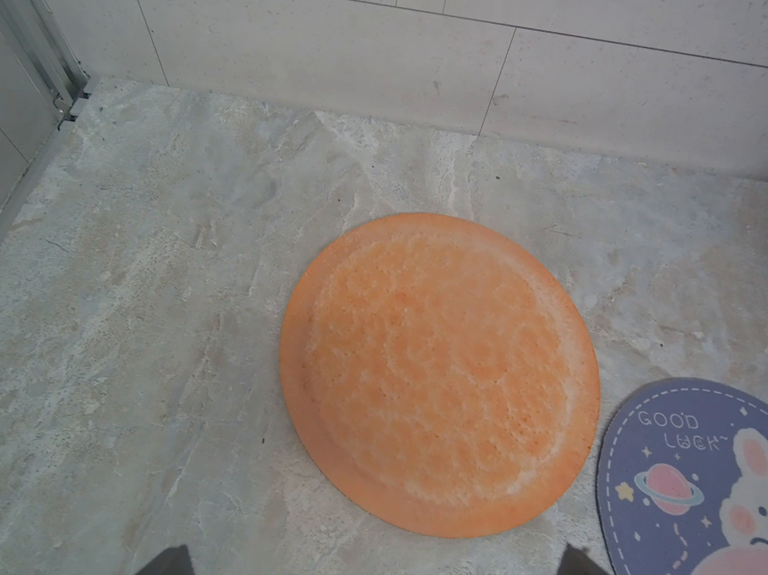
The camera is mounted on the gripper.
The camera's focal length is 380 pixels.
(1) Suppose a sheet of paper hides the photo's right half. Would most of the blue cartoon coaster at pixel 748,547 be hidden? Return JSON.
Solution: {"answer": "yes"}
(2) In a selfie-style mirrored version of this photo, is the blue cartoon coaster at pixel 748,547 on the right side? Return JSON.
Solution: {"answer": "no"}
